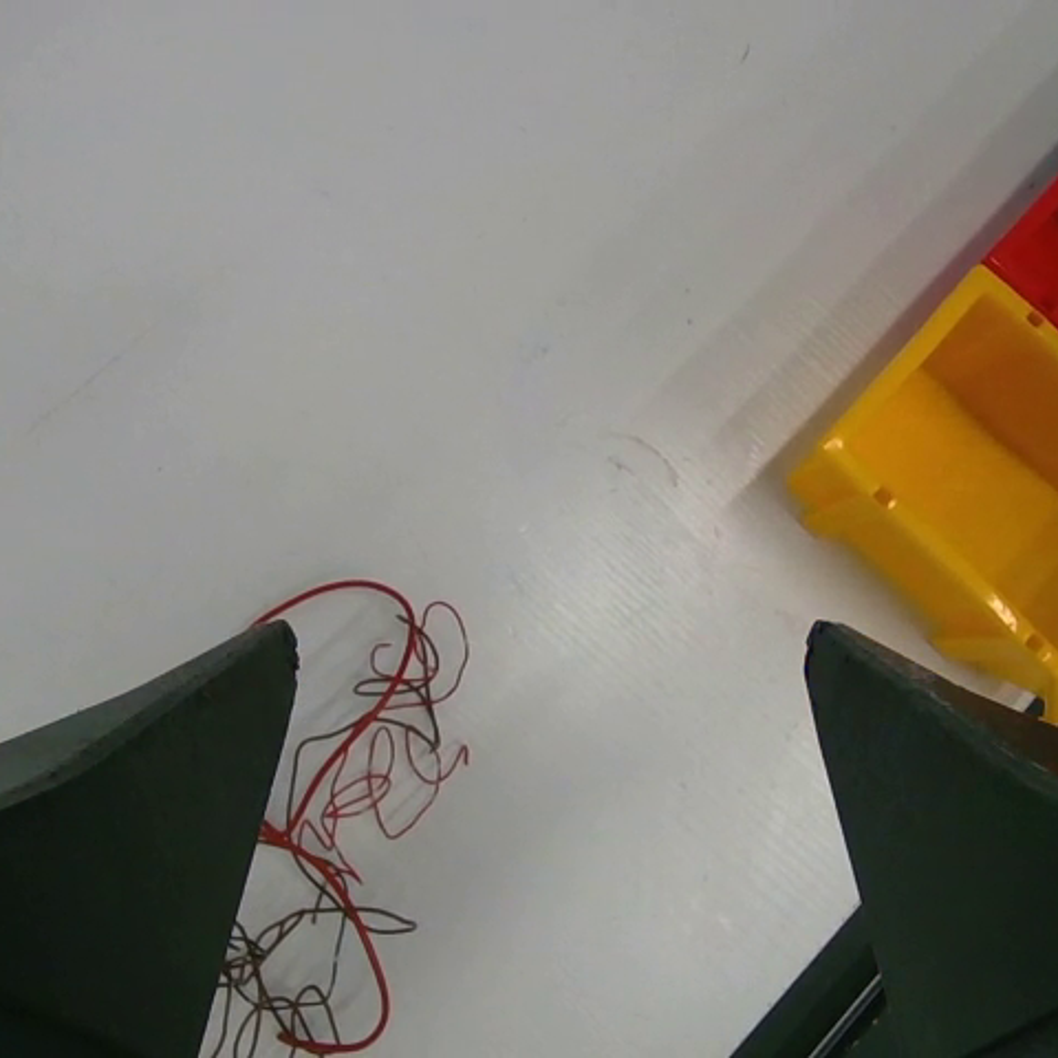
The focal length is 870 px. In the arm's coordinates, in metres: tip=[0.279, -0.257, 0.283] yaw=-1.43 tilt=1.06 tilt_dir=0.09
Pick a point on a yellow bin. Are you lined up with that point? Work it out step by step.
Yellow bin: at (1030, 508)
Where the gripper would land if lowered straight down: (511, 675)
Error right in the picture ≈ 0.269 m
Error up in the picture ≈ 0.085 m
Picture right, in the arm's axes = (cos(yaw), sin(yaw)) = (cos(-1.43), sin(-1.43)) = (0.140, -0.990)
Picture up, in the arm's axes = (-sin(yaw), cos(yaw)) = (0.990, 0.140)
Move = error right × picture right + error up × picture up = 0.269 × (0.140, -0.990) + 0.085 × (0.990, 0.140) = (0.122, -0.254) m
New position = tip + move = (0.279, -0.257) + (0.122, -0.254) = (0.401, -0.511) m
Length of the move = √(0.122² + (-0.254)²) = 0.282 m
Lined up (within 0.02 m)? 0.282 ≥ 0.02, so no
